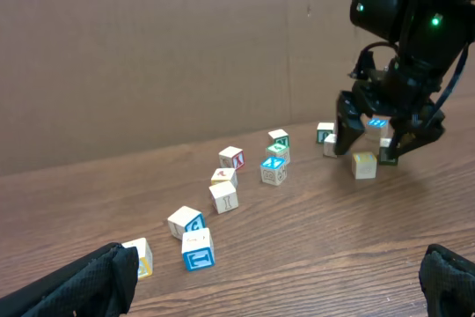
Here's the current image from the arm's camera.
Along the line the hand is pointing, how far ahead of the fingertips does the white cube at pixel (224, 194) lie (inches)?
Roughly 10.0 inches.

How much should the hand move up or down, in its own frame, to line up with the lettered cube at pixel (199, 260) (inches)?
Go 6.3 inches down.

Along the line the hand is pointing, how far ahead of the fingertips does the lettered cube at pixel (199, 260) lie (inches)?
Roughly 6.1 inches.

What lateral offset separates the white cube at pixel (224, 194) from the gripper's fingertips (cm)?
That's 5.7 centimetres to the left.

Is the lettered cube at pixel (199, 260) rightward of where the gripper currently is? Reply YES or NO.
NO

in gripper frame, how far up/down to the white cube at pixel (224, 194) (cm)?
It's 13.9 centimetres down.

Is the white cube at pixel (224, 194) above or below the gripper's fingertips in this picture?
The white cube at pixel (224, 194) appears above the gripper's fingertips in the picture.

